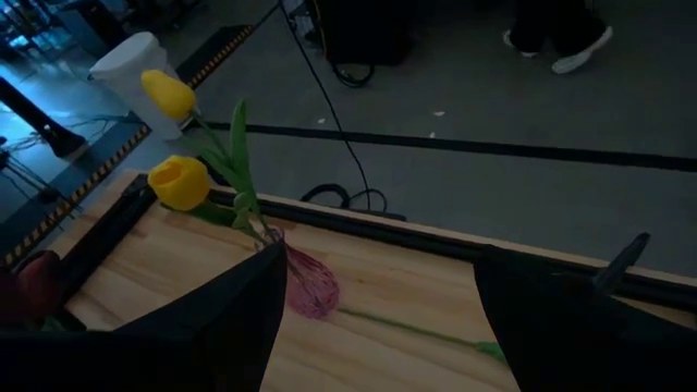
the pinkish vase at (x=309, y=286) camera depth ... 1.4 feet
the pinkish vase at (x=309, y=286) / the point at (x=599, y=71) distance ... 6.9 feet
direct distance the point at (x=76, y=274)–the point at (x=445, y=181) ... 4.6 feet
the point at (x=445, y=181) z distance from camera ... 5.4 feet
